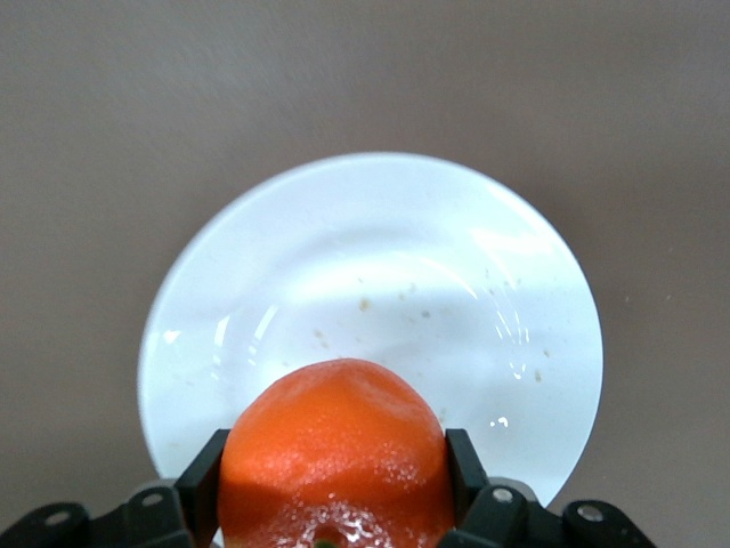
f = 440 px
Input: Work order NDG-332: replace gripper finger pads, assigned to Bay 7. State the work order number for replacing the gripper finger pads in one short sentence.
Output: The work order number is NDG-332.
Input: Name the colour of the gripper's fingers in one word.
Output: Black
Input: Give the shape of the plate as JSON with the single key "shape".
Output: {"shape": "round"}
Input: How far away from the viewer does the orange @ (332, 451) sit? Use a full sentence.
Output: In camera coordinates, the orange @ (332, 451) has a depth of 12.4 centimeters.
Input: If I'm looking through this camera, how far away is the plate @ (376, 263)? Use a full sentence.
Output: The picture puts the plate @ (376, 263) at a depth of 23.4 centimeters.
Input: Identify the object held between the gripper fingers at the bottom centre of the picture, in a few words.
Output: An orange fruit
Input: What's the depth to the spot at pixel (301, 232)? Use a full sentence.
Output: The camera sees the spot at pixel (301, 232) at a depth of 20.9 centimeters.
